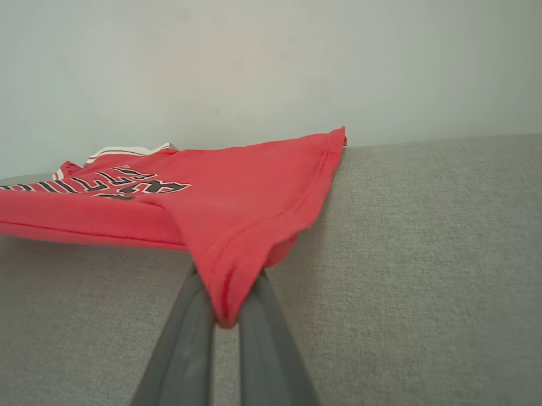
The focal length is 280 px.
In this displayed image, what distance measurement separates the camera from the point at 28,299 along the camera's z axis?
0.217 metres

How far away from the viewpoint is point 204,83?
0.457m

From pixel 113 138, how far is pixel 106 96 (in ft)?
0.283

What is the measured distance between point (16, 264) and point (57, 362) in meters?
0.163

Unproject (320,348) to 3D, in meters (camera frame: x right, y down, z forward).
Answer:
(0.028, 0.081, 0.152)

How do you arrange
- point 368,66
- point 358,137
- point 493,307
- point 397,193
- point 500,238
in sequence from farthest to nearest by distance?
point 358,137, point 368,66, point 397,193, point 500,238, point 493,307

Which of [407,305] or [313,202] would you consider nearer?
[407,305]

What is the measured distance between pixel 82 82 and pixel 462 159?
1.943 feet

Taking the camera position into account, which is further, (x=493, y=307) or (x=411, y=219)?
(x=411, y=219)

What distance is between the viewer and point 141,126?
0.523m

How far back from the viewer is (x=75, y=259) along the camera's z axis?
0.247 m

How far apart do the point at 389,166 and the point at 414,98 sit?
0.673ft

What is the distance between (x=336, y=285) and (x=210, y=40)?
400 millimetres

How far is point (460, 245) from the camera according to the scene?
193 mm

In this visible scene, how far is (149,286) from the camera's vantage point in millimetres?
205

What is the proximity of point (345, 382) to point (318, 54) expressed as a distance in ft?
1.325

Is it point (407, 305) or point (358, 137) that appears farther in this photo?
point (358, 137)

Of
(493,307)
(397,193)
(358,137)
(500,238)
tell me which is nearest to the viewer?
(493,307)

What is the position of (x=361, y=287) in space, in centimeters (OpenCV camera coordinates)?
(5.6, 5.3, 17.7)

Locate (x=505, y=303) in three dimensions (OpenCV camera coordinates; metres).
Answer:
(0.128, 0.055, 0.159)

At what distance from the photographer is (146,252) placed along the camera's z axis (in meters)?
0.236

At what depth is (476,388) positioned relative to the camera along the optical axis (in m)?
0.130

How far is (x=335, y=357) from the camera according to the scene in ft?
0.486
